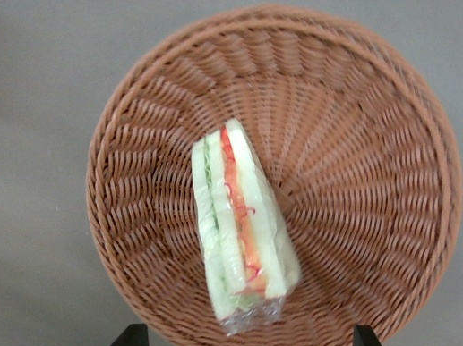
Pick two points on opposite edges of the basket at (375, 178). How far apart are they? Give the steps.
Physical size ≈ 28.8 cm
Opposite edges: (109, 275), (438, 103)
Size in pixels = sqrt((438 - 109)^2 + (275 - 103)^2) = 371 px
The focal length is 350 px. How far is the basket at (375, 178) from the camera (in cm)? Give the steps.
Depth = focal length * physical size / size in pixels = 350 * 28.8 / 371 = 27.2 cm
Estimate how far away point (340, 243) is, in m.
0.32
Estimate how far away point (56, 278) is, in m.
0.35
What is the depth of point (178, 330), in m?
0.30
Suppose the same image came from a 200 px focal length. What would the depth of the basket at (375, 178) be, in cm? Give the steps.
Depth = focal length * physical size / size in pixels = 200 * 28.8 / 371 = 15.5 cm
